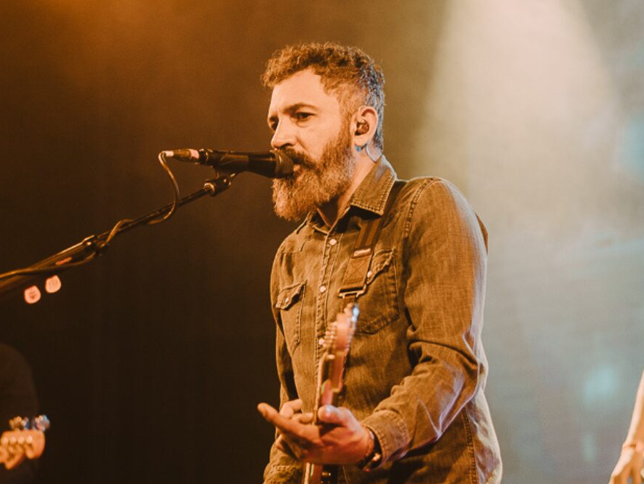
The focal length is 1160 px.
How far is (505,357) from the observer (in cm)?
596

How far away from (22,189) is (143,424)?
1444mm

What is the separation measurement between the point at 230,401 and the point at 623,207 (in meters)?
2.20

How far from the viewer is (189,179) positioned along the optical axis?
20.5 feet

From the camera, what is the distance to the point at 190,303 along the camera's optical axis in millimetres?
6160

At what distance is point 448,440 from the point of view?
2457mm

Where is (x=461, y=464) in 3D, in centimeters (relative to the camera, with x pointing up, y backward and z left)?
(-46, -245, -29)

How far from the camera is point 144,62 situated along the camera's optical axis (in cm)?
627

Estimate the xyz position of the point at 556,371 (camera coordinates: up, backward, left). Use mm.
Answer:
(-627, -5753, -1136)

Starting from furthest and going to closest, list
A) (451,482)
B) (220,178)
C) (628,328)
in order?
(628,328) → (220,178) → (451,482)

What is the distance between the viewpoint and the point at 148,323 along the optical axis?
611cm

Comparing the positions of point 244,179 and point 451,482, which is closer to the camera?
point 451,482

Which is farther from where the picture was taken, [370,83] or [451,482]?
[370,83]

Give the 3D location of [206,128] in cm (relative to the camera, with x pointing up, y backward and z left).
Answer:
(61, -624, 62)

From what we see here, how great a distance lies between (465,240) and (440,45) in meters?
4.05

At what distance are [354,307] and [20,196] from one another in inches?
163

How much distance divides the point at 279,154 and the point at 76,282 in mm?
3645

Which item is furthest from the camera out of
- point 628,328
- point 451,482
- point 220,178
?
point 628,328

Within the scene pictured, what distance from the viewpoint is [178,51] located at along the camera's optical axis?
630 centimetres

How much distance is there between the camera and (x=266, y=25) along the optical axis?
249 inches

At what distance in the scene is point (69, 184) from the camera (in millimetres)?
6275

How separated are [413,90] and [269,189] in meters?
0.97

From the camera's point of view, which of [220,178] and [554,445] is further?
[554,445]
